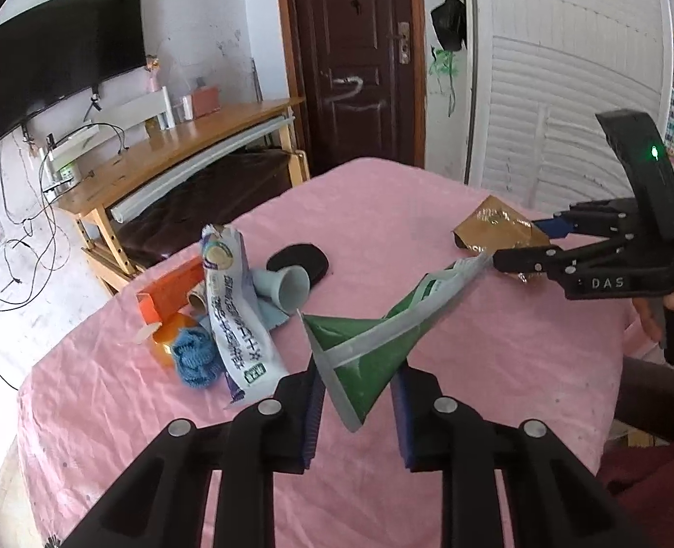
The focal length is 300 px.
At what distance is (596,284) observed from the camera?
123mm

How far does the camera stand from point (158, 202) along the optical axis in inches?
44.11

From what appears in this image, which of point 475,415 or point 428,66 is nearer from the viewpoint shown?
point 475,415

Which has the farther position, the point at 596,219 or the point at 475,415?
the point at 596,219

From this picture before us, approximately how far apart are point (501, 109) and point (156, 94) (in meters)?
1.59

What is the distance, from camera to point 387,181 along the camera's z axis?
14.17 inches

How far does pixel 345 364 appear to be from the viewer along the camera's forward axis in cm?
9.5

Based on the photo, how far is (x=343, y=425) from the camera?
0.14 meters

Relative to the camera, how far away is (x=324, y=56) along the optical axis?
1538 millimetres

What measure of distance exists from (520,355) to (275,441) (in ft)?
0.52

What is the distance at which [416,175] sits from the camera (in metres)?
0.37

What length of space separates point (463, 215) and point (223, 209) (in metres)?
0.98

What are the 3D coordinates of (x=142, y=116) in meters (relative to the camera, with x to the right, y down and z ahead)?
(-1.003, -0.790, 1.113)

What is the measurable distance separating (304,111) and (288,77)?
0.28 m

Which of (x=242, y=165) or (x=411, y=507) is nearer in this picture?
(x=411, y=507)

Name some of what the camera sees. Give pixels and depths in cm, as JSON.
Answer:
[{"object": "white snack bag", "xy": [233, 305], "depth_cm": 17.9}, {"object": "orange box", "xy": [170, 293], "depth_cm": 18.5}, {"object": "pink cloth", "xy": [484, 370], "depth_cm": 15.3}, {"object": "grey paper cup", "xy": [289, 285], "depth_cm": 20.7}, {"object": "blue cloth", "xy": [194, 359], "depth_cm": 15.9}]

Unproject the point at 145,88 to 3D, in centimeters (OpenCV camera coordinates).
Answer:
(-102.3, -96.0, 108.6)

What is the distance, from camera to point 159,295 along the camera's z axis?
0.18m
